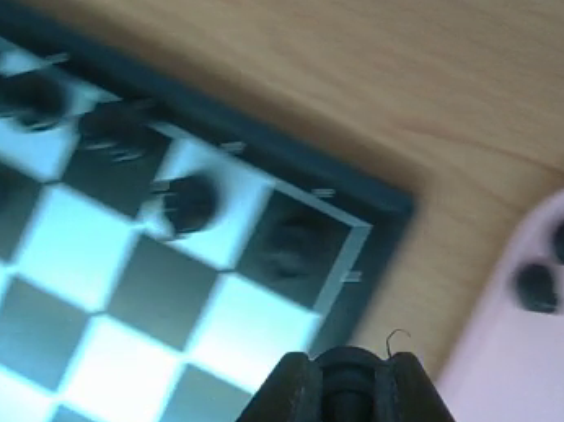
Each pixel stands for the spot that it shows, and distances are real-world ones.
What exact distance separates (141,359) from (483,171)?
0.13 m

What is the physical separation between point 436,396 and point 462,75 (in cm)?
15.0

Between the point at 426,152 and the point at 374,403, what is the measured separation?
136 millimetres

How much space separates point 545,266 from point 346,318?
0.07m

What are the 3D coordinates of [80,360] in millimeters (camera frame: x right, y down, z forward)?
(-64, 48, 217)

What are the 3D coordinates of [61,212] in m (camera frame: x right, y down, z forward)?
(-0.070, 0.000, 0.212)

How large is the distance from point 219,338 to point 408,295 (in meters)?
0.06

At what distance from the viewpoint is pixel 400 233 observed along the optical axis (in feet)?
0.65

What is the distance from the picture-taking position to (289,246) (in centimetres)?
20.2

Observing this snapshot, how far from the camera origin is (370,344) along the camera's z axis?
0.22 meters

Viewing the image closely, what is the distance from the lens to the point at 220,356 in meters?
0.21

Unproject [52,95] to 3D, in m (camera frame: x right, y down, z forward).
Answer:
(-0.071, -0.036, 0.203)

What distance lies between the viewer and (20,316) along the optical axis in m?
0.22

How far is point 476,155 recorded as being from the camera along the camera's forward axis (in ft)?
0.68

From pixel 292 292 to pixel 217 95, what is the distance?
0.07 meters

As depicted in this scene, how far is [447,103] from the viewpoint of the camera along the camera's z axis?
0.21 metres

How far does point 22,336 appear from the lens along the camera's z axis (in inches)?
8.59

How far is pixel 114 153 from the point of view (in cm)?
20.7
